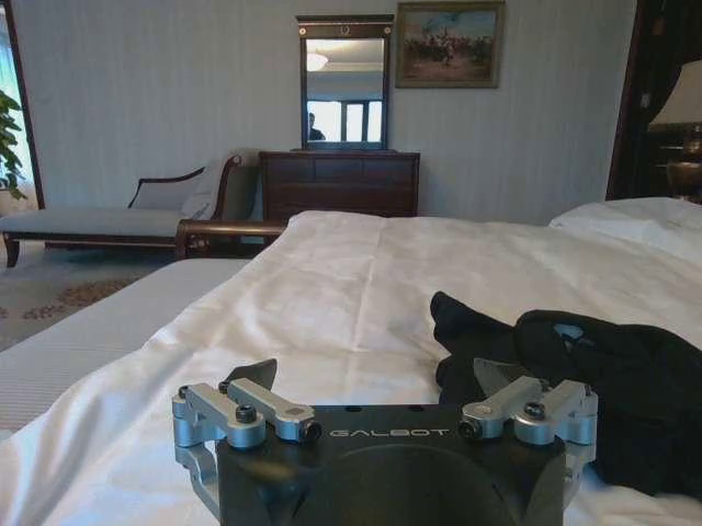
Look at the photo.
Input: Could you check if the surface at column 269, row 262 is closer to the camera than 2 m? (Y/N)
Output: Y
Input: Which of the surface at column 56, row 90 and the surface at column 216, row 315 is the camera farther from? Answer in a sentence.
Output: It's the surface at column 56, row 90.
Input: How far back from the lens is the surface at column 649, row 173? Answer in a sentence.
Output: It's about 3.19 m away.
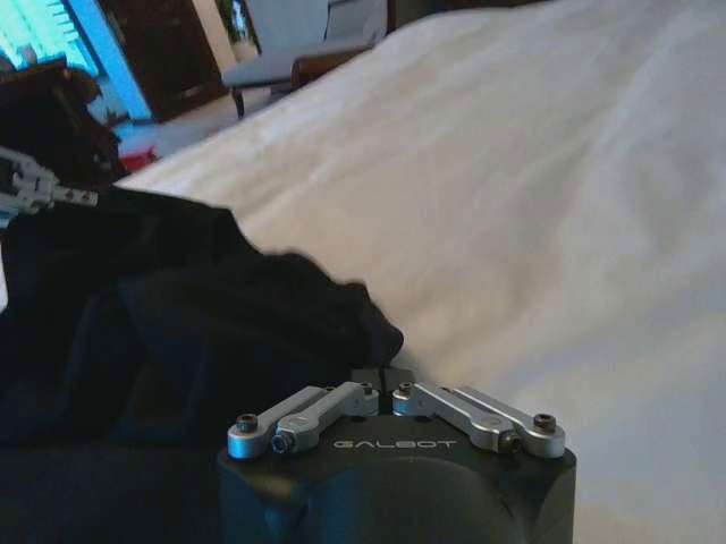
Input: Could you check if the surface at column 61, row 153 is closer to the camera than 5 m? (Y/N)
Output: Y
Input: Which of the surface at column 675, row 323 and the surface at column 591, row 51 is the camera farther from? Answer in a sentence.
Output: It's the surface at column 591, row 51.
Input: How far back from the lens is the surface at column 623, row 315? Answer in a sentence.
Output: It's about 0.24 m away.
